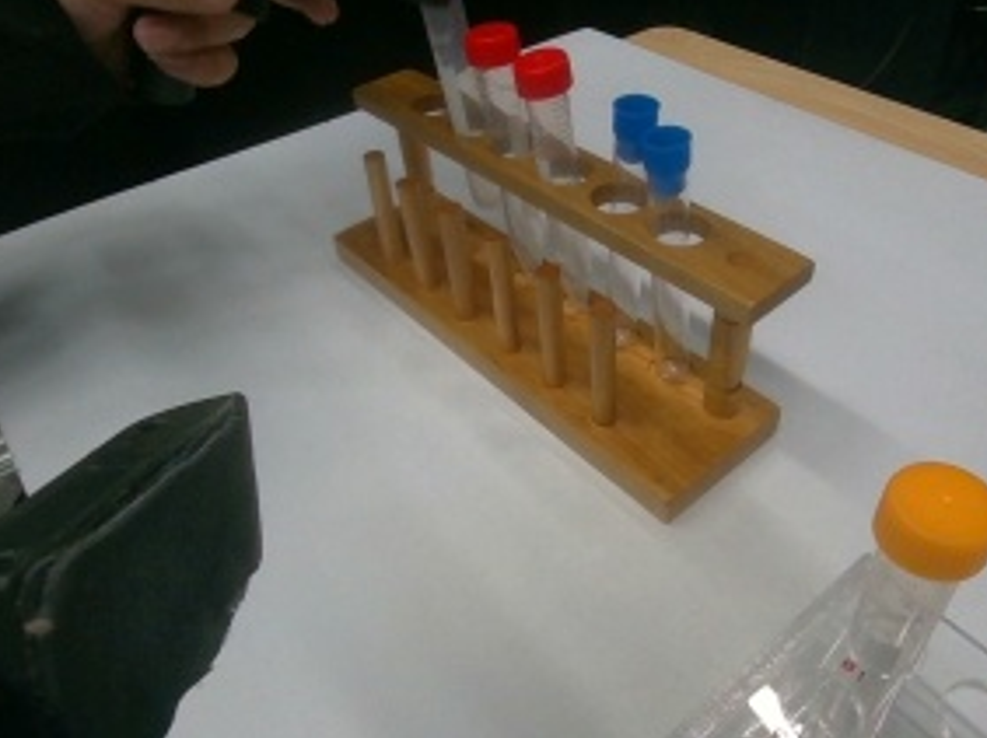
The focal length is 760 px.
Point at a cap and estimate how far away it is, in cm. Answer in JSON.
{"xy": [939, 512], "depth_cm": 13.9}
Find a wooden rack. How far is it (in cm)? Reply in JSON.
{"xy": [666, 435], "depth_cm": 29.6}
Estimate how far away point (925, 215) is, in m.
0.424
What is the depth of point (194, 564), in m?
0.071
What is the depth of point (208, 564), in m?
0.073
